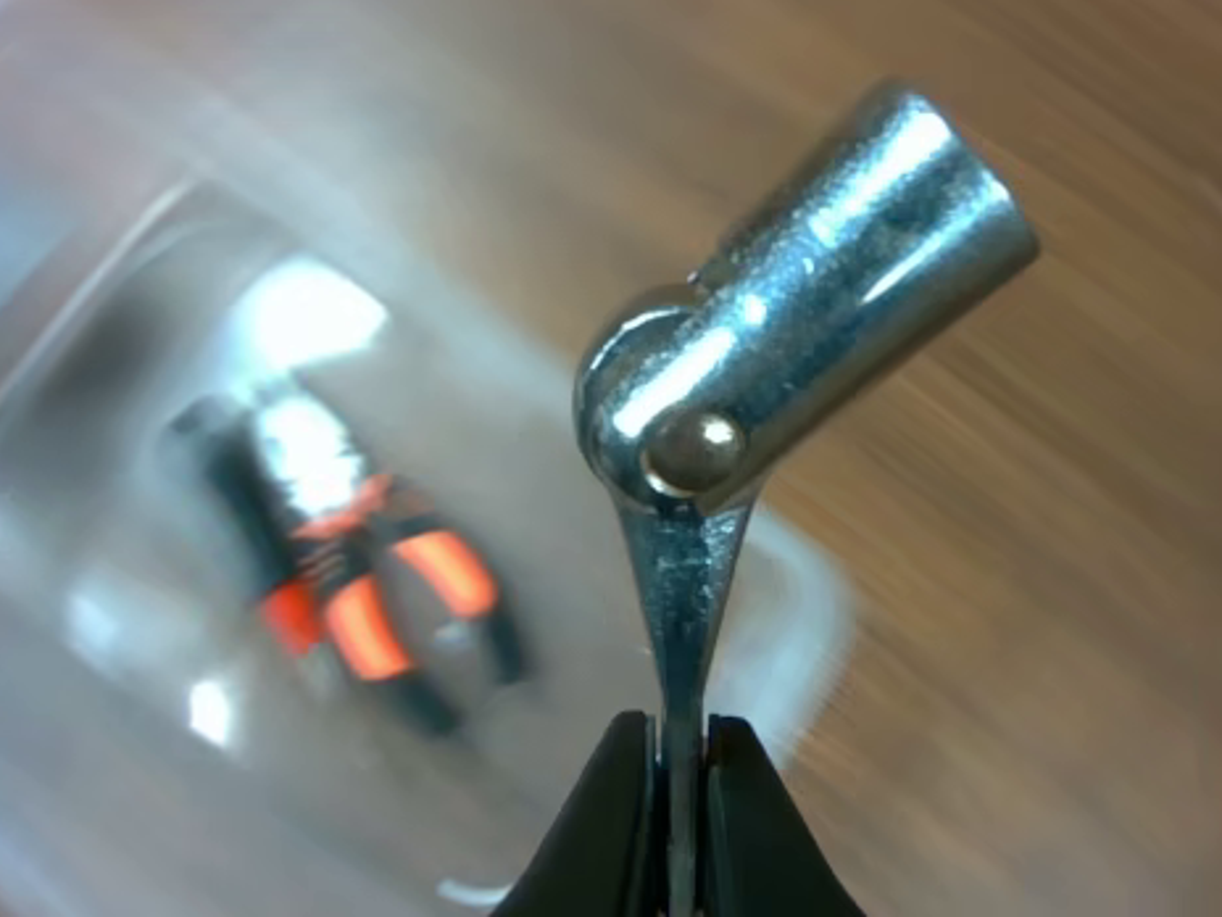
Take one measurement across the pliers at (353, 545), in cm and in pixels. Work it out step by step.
Real size ≈ 7.3 cm
Edge pixels: (269, 625), (415, 487)
Apparent size = √((415 - 269)² + (625 - 487)²) = 201 px
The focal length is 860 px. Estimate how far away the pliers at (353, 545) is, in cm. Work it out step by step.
Distance from the camera = focal length × real size / apparent size = 860 × 7.3 / 201 = 31.2 cm
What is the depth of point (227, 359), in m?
0.332
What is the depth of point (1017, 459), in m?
0.328
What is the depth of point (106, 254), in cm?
33.9
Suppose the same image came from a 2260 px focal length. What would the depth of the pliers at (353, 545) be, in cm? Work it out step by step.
Distance from the camera = focal length × real size / apparent size = 2260 × 7.3 / 201 = 82.1 cm
